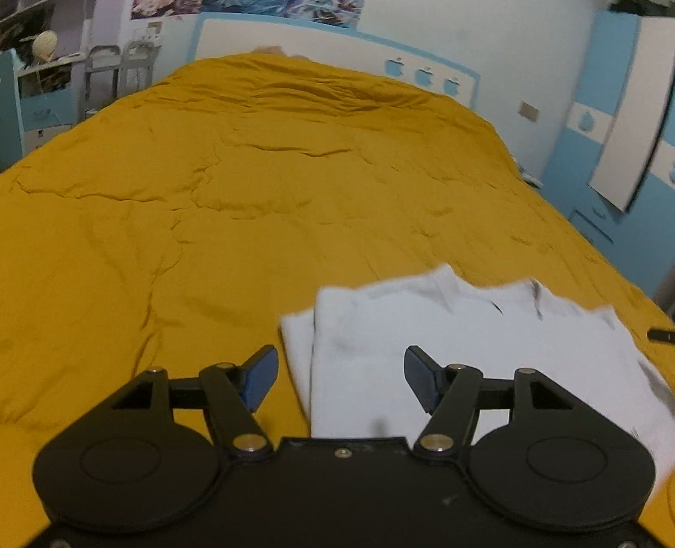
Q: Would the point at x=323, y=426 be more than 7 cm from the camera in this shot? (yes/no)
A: yes
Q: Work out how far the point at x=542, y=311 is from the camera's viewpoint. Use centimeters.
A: I'd say 34.9 cm.
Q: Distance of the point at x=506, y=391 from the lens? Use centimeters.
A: Depth: 8.3 cm.
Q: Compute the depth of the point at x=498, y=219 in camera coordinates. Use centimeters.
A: I'd say 59.4 cm.
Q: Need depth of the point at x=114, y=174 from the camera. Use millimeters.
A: I'd estimate 376 mm.
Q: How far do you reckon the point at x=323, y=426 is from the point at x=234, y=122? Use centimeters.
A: My estimate is 79.5 cm.
